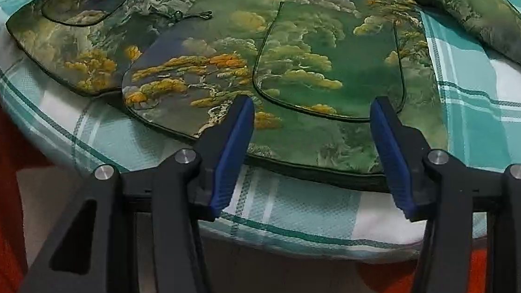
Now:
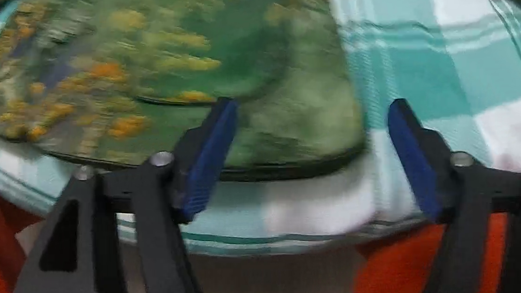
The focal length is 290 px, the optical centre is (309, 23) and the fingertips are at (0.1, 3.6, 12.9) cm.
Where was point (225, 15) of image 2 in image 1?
[345, 45]
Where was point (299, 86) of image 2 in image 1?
[410, 120]
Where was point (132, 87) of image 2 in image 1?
[255, 83]
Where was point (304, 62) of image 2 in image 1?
[416, 102]
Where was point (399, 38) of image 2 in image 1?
[472, 101]
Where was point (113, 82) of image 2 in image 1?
[232, 74]
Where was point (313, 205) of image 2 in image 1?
[394, 216]
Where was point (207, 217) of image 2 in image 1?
[304, 215]
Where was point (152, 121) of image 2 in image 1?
[277, 119]
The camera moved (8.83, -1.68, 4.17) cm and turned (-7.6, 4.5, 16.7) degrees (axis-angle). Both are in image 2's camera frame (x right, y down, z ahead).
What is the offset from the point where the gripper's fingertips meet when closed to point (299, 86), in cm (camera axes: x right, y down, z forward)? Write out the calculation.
In image 1: (410, 120)
Lens distortion: too large to triangulate
Depth ≈ 19.7 cm
Right of the camera = (x − centre x) × depth / focal length = (299 − 309) × 19.7 / 290 = -0.7 cm
Down from the camera = (y − centre y) × depth / focal length = (86 − 23) × 19.7 / 290 = 4.3 cm
From the fingertips = (right, down, depth) − fingertips = (-0.7, 4.3, 19.7) − (0.1, 3.6, 12.9) = (-0.8, 0.7, 6.8) cm
Between the fingers? no
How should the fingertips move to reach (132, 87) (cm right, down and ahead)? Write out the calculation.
In image 1: (255, 83)
Lens distortion: too large to triangulate
Depth ≈ 19.4 cm
Right of the camera ≈ -14.0 cm
Down from the camera ≈ 5.0 cm
From the fingertips = (right, down, depth) − fingertips = (-14.0, 5.0, 19.4) − (0.1, 3.6, 12.9) = (-14.1, 1.4, 6.5) cm
Between the fingers? no
